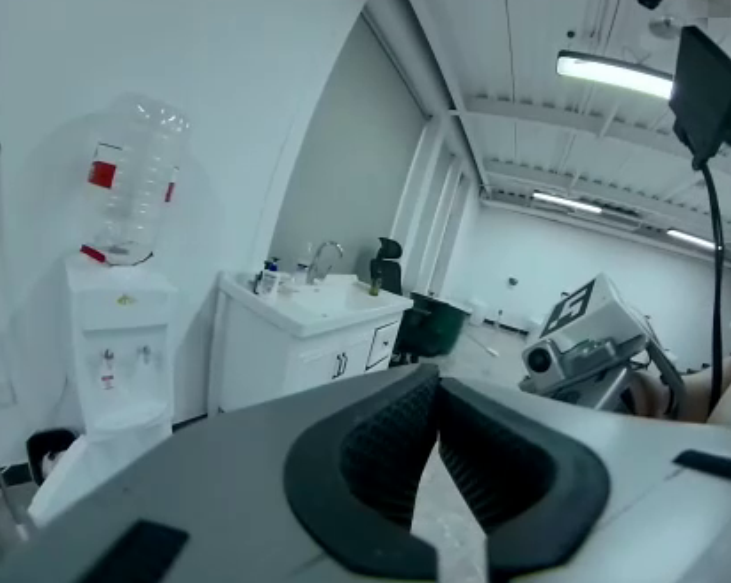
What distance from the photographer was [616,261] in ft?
11.122

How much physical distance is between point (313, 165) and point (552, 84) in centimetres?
220.9

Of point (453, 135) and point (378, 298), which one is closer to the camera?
point (378, 298)

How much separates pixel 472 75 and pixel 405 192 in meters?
1.385

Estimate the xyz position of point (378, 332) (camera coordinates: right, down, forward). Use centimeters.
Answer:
(7.2, 23.2, 154.8)

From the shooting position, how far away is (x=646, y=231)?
9.780 ft

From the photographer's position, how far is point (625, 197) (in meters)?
2.640

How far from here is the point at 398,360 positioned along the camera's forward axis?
2287 mm

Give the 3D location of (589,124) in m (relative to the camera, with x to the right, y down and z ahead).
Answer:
(2.086, -1.586, 1.669)

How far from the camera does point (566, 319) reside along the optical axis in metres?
0.163

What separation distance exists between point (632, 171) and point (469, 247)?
2950 millimetres

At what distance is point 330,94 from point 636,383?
1.820 meters

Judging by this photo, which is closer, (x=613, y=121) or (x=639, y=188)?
(x=613, y=121)

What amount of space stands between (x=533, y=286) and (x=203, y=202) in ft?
15.501

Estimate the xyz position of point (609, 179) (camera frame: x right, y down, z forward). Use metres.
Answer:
(3.466, -1.563, 2.626)

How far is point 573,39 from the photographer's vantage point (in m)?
1.001

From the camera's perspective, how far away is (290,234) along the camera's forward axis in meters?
1.566

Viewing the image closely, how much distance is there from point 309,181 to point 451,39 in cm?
172.4

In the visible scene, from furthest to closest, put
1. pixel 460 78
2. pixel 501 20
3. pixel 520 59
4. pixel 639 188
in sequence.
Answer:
pixel 639 188
pixel 460 78
pixel 520 59
pixel 501 20

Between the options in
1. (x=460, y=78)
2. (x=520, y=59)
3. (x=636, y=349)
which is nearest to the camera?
(x=636, y=349)

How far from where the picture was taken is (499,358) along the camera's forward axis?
3.332 metres

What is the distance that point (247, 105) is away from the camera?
944mm

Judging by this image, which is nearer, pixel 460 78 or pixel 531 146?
pixel 460 78
